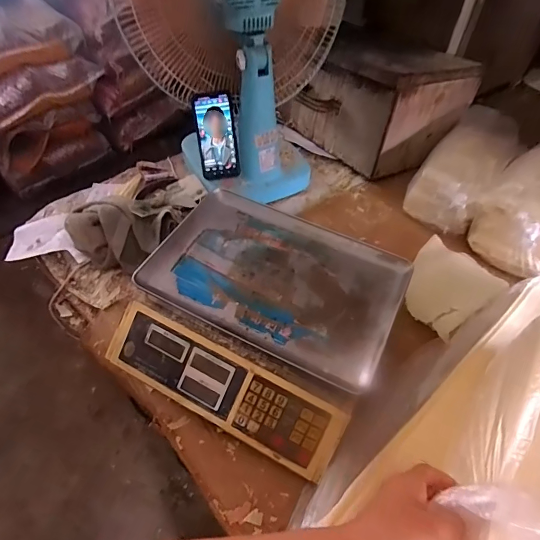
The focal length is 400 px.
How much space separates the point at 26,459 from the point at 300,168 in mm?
945

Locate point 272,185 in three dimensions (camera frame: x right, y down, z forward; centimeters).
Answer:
(0.3, -16.5, 80.1)

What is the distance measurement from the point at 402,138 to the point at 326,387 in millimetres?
591

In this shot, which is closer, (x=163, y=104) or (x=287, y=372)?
(x=287, y=372)

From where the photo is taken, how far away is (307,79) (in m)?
0.85

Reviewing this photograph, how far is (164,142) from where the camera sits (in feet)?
6.04

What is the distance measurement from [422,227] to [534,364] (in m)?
0.44

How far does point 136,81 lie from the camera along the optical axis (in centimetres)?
161.0

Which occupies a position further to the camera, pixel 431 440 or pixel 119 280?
pixel 119 280

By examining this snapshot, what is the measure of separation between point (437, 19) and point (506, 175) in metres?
0.76

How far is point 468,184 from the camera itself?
74.9 centimetres

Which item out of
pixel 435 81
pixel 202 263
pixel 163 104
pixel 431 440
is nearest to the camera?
pixel 431 440

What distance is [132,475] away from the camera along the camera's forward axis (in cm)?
90.1

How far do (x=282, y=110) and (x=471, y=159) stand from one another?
464 millimetres

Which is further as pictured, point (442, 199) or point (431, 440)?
point (442, 199)

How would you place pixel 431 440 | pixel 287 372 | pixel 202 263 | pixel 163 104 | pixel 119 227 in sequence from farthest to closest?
pixel 163 104
pixel 119 227
pixel 202 263
pixel 287 372
pixel 431 440

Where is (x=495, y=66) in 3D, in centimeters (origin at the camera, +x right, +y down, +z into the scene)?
(63.3, -56.9, 119.8)

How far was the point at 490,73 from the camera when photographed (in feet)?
3.97

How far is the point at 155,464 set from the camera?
909mm

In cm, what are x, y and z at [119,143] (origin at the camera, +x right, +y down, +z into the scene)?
(-63.5, -52.9, 167.5)

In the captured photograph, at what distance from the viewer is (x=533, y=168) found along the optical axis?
28.65 inches

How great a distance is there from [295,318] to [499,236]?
1.392ft

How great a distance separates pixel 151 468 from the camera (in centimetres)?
90.3
